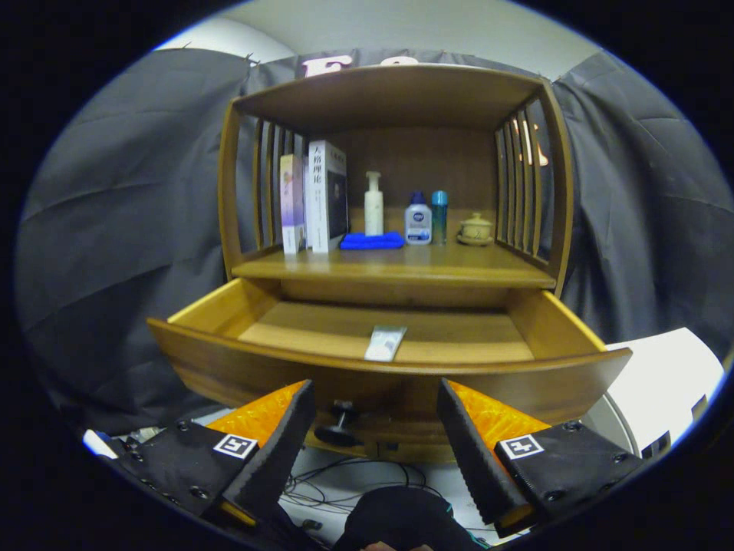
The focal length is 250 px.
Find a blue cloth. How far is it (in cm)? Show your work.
Location: (357, 240)
Edge pixels: (342, 240), (404, 240)
Size in the image = 404 − 342 = 62 px
True size ≈ 13.3 cm
Distance = focal length × true size / size in the image = 250 × 13.3 / 62 = 53.6 cm
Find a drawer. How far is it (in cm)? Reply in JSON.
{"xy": [303, 344], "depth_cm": 37.0}
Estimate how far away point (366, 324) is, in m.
0.44
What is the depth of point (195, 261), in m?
0.76
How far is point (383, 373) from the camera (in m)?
0.16
